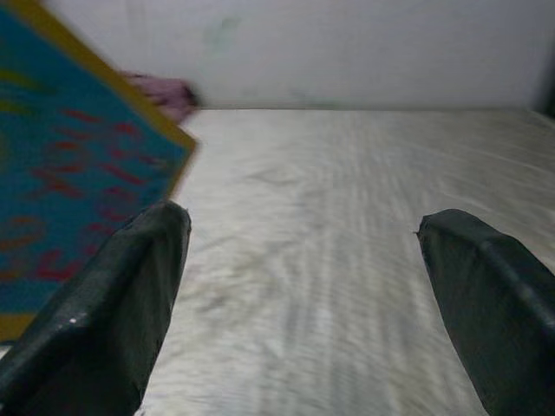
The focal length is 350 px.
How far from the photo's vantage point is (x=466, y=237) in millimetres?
79

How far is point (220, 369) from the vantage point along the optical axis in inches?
18.90

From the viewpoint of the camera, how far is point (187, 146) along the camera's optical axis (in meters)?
0.281

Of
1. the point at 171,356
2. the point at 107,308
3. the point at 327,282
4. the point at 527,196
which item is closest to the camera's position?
the point at 107,308

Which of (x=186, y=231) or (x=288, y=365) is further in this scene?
(x=288, y=365)

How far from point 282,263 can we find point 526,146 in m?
0.839

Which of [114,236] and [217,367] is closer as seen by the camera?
[114,236]

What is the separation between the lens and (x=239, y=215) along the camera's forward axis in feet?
2.576

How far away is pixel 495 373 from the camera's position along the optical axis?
0.233ft

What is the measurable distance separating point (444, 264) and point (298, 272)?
0.549 m

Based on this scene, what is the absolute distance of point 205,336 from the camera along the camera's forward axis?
52.5 cm

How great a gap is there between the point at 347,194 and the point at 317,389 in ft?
1.572

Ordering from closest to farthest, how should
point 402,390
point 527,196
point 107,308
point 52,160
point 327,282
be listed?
point 107,308 → point 52,160 → point 402,390 → point 327,282 → point 527,196

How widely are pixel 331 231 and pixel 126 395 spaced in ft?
2.197

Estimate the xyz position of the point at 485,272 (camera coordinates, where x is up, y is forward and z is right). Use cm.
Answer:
(-1.4, 7.1, 4.3)

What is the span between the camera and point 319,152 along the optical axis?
1041 millimetres

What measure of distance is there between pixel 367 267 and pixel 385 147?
524mm

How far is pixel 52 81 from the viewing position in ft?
0.622

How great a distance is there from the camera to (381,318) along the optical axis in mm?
537

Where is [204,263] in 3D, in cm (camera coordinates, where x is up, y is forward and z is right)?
(-11.1, 66.1, -13.6)

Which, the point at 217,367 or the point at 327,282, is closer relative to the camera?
the point at 217,367

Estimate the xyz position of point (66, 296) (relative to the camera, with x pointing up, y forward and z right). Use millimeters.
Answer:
(-16, 59, -35)

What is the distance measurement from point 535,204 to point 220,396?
30.01 inches
